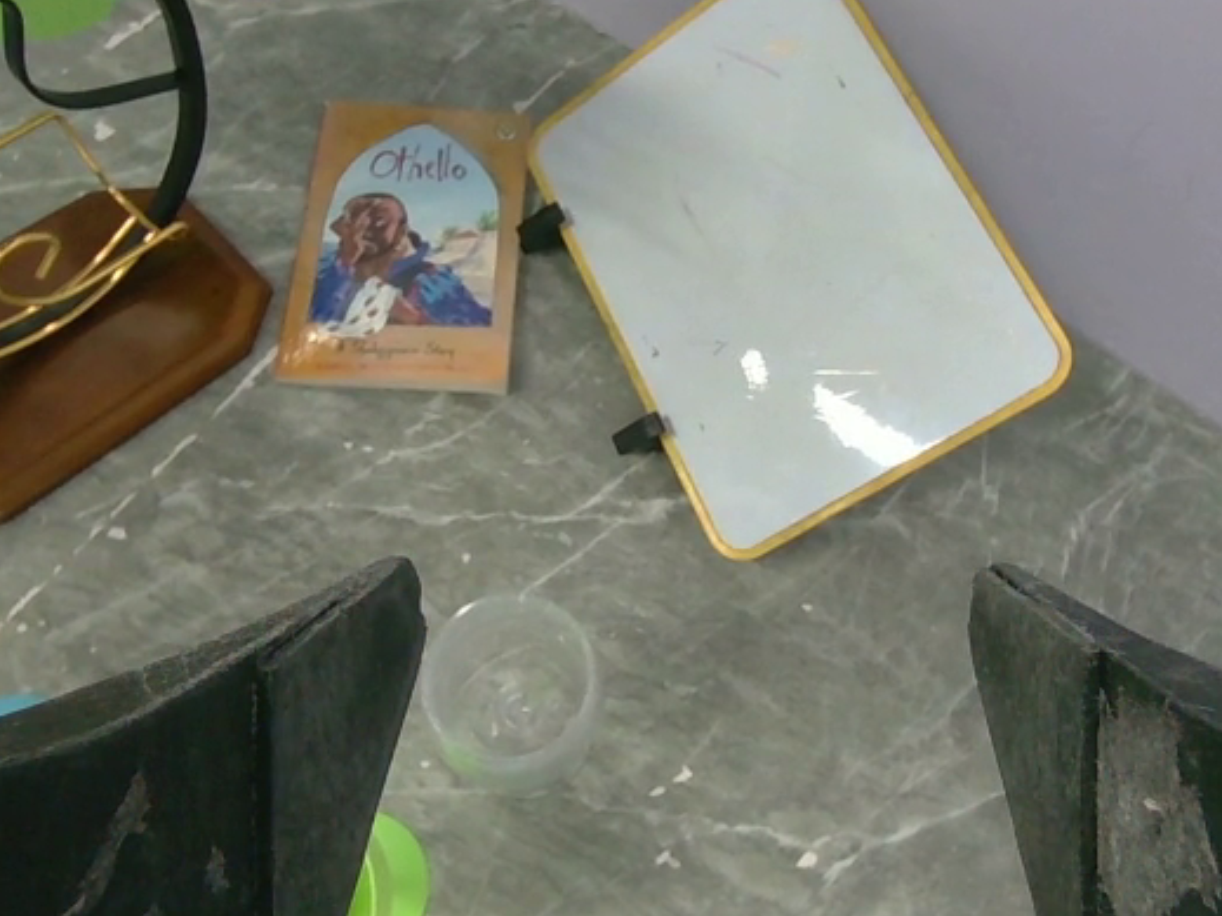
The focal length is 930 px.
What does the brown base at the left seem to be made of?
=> It seems to be made of polished wood.
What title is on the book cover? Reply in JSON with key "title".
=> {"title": "Othello"}
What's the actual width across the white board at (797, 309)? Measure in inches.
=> 8.2 inches
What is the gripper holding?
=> The gripper isn't holding anything; its jaws are open.
